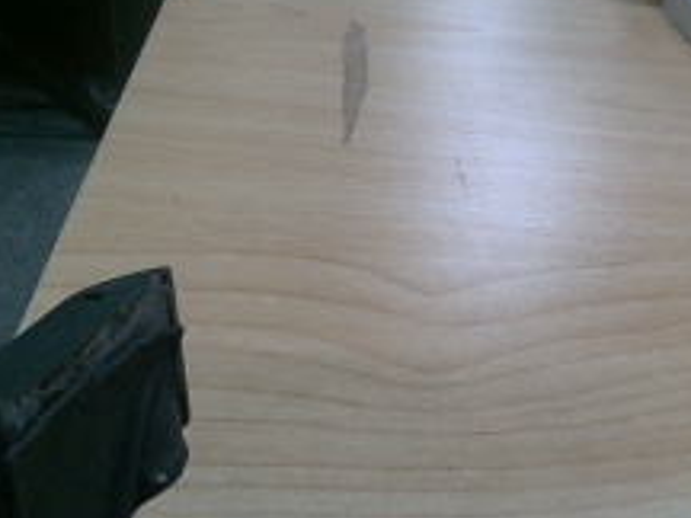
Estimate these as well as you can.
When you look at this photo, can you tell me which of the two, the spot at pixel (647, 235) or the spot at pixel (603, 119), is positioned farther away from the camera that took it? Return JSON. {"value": "spot at pixel (603, 119)"}
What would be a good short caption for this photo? Marked wood-grain tabletop beside a dark gripper
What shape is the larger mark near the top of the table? It is a long, narrow shape that tapers to points, a bit like a slender leaf.
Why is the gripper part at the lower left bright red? It isn't red; it's very dark, nearly black.
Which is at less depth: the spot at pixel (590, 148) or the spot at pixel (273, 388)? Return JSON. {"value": "spot at pixel (273, 388)"}
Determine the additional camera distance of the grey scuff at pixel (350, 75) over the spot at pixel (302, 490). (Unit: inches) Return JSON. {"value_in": 6.5}
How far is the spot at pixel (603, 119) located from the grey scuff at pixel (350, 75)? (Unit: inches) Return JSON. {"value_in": 4.7}
